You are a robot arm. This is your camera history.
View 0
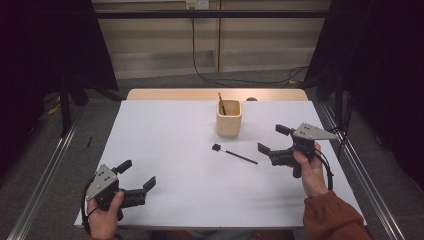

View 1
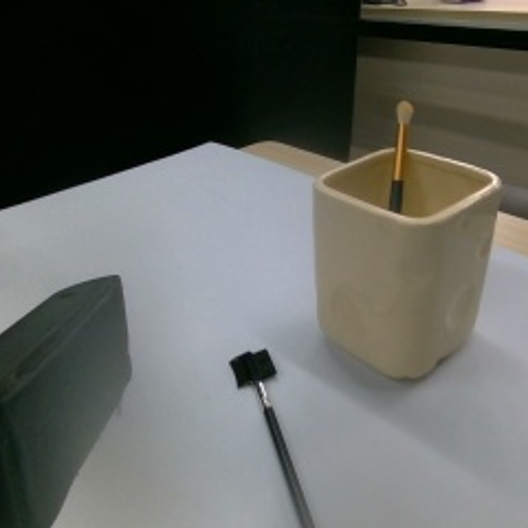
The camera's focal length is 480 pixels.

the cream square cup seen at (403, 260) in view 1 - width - 0.098m
